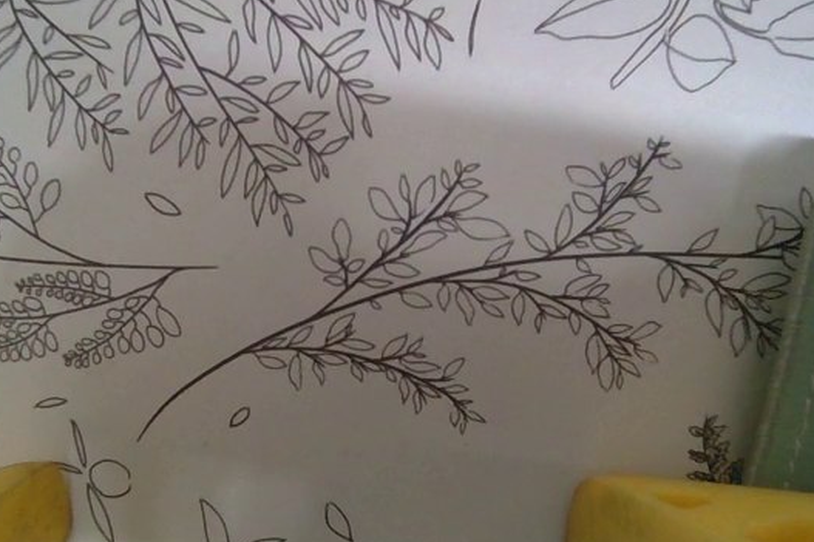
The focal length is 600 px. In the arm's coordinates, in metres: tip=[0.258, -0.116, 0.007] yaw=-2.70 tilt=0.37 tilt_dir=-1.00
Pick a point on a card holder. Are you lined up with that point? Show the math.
Card holder: pixel (802, 355)
Where the gripper would land: (365, 485)
Gap right in the picture ≈ 0.059 m
Gap up in the picture ≈ 0.023 m
Picture right, in the arm's axes = (cos(yaw), sin(yaw)) = (cos(-2.70), sin(-2.70)) = (-0.904, -0.427)
Picture up, in the arm's axes = (-sin(yaw), cos(yaw)) = (0.427, -0.904)
Move = gap right * picture right + gap up * picture up = 0.059 * (-0.904, -0.427) + 0.023 * (0.427, -0.904) = (-0.044, -0.046) m
Goal = tip + move = (0.258, -0.116) + (-0.044, -0.046) = (0.214, -0.162) m
Distance to move = sqrt((-0.044)^2 + (-0.046)^2) = 0.064 m
Lined up (within 0.02 m)? 0.064 >= 0.02, so no
